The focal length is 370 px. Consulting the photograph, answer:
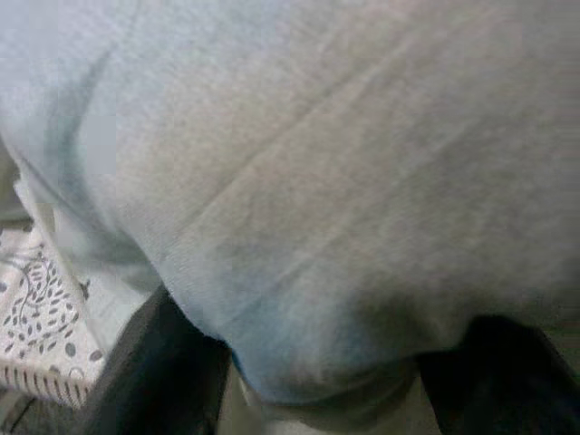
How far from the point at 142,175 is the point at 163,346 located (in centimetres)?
2.7

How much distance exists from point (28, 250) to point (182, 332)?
0.730 ft

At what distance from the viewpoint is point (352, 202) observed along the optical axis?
52 mm

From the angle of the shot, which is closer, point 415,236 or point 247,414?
point 415,236

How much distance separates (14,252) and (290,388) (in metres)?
0.24

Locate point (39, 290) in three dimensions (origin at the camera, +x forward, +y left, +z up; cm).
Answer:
(21.2, 14.4, -4.4)

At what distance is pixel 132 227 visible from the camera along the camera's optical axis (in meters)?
0.06

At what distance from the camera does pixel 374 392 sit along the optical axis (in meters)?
0.07

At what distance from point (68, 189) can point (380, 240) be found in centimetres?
5.7

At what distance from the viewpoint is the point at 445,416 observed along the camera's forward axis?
73mm

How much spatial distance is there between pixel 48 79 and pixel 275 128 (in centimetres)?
4.1

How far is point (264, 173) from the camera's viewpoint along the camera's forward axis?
0.05 metres

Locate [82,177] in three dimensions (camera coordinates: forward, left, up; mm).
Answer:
(65, 37, 7)

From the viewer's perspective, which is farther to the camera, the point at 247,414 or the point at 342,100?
the point at 247,414

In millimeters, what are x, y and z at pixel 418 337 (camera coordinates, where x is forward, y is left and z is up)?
(58, -20, -19)

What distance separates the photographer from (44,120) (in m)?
0.06

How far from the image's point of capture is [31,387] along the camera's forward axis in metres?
0.18

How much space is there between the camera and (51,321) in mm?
198

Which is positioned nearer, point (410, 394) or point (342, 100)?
point (342, 100)

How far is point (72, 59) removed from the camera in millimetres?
60

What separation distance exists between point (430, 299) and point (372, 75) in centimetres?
3.4
